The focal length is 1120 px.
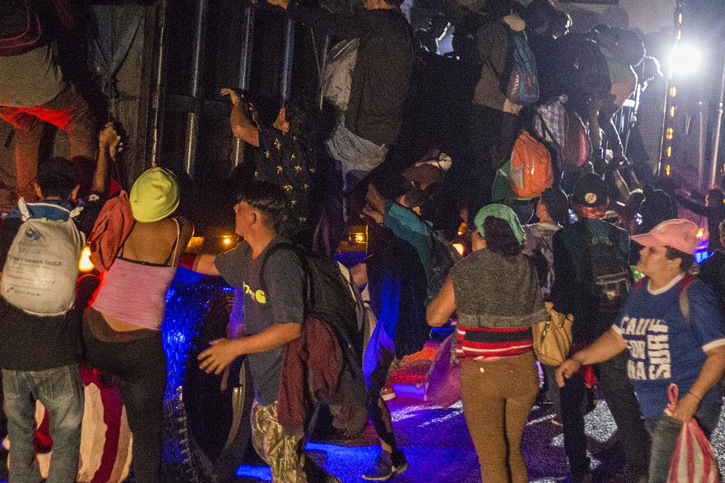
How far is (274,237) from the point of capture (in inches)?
207

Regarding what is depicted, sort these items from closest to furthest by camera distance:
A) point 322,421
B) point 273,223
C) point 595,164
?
point 273,223, point 322,421, point 595,164

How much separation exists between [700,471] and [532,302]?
1099 mm

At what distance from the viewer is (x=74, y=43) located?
238 inches

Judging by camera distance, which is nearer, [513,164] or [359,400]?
[359,400]

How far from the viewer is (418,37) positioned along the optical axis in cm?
1079

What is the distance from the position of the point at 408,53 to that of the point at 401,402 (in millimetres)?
3551

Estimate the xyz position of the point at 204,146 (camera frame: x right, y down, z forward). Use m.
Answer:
(-0.89, -0.53, 6.23)

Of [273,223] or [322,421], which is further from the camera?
[322,421]

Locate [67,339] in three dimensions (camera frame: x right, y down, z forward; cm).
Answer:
(-141, 47, 530)

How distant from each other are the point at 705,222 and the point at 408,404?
4827 mm

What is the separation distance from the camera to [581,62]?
10452mm

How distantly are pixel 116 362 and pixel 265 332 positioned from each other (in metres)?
0.78

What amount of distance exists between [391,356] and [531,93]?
2954mm

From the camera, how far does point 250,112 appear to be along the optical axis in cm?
629

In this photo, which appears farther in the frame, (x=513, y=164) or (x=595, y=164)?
(x=595, y=164)

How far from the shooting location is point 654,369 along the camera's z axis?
5.28m

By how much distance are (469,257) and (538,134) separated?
3956 millimetres

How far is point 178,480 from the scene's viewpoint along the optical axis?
611cm

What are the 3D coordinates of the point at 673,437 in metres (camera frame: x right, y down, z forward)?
(1.39, 0.88, 5.19)

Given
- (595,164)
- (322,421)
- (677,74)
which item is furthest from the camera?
(677,74)

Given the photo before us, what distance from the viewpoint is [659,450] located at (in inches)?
205

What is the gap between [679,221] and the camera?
547 centimetres
